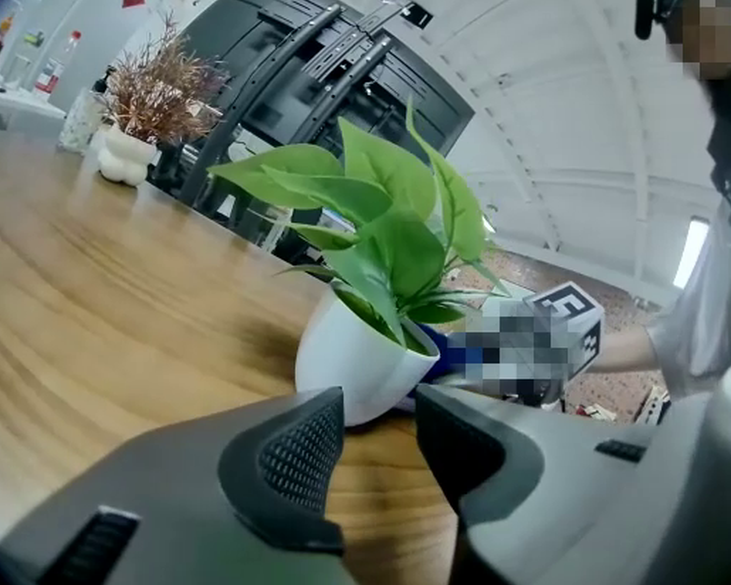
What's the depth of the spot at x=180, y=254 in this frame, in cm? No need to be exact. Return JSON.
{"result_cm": 21}
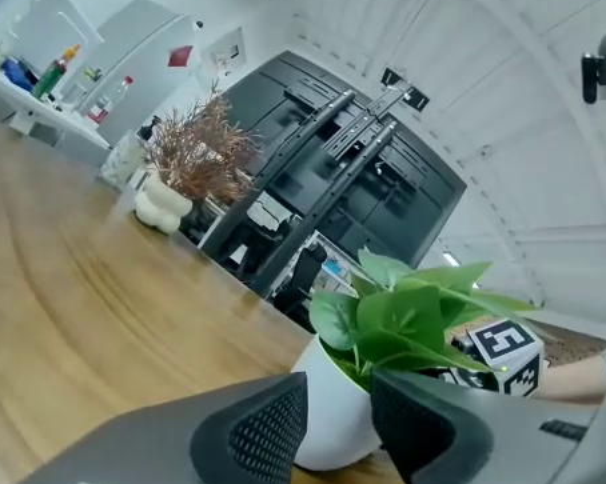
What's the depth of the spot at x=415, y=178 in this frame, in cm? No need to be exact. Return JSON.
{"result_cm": 69}
